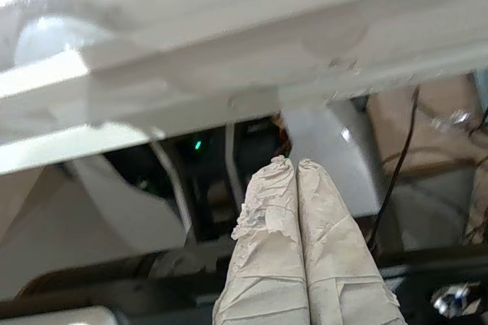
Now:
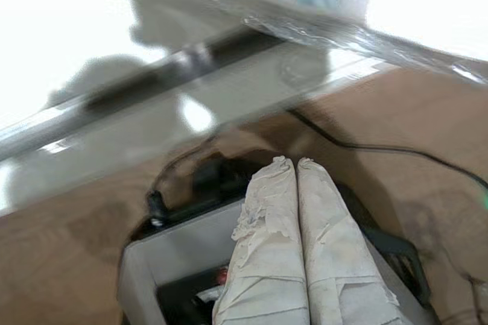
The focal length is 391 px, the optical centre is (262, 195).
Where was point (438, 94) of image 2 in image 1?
out of view
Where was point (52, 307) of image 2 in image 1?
out of view
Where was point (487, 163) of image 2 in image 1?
out of view
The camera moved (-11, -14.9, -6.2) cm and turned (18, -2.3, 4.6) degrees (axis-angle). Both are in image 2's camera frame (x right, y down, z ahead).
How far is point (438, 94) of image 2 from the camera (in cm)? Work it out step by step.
In image 1: out of view, so can't triangulate
Depth ≈ 72.2 cm
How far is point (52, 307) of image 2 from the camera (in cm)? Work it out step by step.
In image 1: out of view, so can't triangulate
Depth ≈ 105.5 cm
